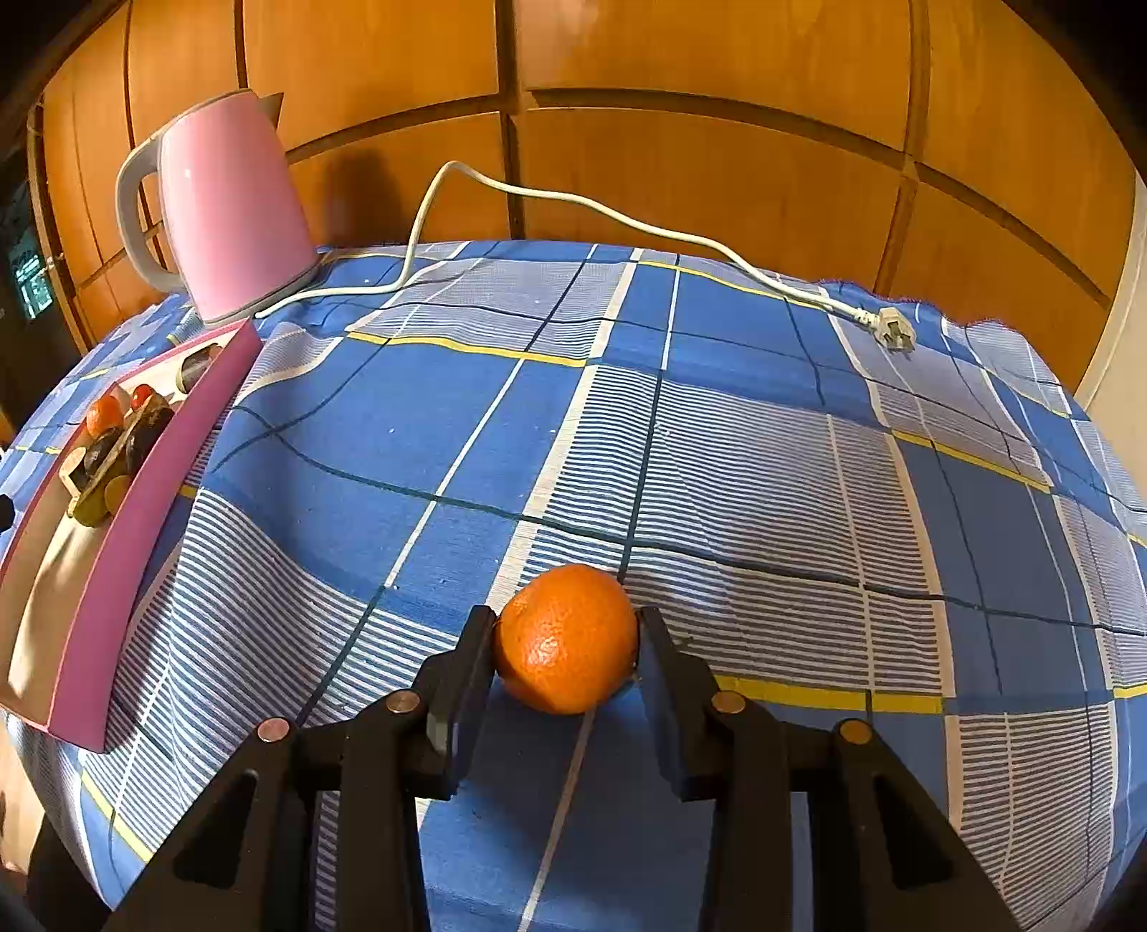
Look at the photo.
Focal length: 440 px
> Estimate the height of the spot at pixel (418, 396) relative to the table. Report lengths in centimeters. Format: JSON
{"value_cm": 0.0}
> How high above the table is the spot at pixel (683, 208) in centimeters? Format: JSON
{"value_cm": 5.0}
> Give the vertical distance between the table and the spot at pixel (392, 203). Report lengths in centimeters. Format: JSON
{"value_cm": 5.3}
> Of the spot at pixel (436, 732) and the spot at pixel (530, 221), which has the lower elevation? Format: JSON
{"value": "spot at pixel (530, 221)"}
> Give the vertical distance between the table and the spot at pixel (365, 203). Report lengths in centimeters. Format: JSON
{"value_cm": 5.9}
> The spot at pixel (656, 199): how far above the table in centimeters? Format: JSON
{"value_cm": 5.5}
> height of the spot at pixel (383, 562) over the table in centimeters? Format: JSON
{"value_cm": 0.0}
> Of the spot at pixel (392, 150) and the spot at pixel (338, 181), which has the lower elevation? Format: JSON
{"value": "spot at pixel (338, 181)"}
